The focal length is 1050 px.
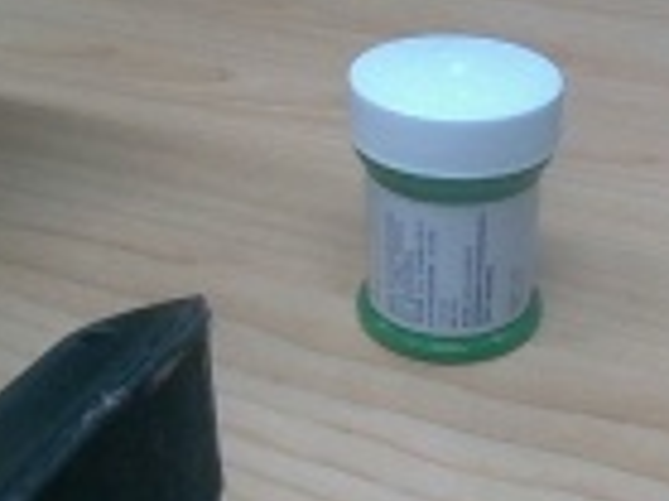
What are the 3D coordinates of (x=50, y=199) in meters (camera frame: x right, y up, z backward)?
(-0.068, 0.012, -0.275)

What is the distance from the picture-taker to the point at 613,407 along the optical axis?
199 millimetres

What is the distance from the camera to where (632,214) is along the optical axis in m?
0.262

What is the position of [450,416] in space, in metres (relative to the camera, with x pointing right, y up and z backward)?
(0.023, -0.032, -0.199)

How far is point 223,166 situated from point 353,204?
0.040 meters

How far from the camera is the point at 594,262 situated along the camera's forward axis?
0.244 metres

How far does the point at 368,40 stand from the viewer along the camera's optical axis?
36.5cm

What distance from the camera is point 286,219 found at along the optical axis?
0.868 ft

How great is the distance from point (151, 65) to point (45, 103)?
0.125 feet

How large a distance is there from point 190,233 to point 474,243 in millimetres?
84

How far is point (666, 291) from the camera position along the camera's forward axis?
0.762 feet

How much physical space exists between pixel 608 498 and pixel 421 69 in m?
0.089

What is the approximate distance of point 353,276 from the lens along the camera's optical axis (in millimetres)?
241

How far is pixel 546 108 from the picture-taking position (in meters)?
0.192

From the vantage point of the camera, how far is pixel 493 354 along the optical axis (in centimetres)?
21.3

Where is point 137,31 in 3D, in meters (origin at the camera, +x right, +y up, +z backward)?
(-0.063, 0.073, -0.373)
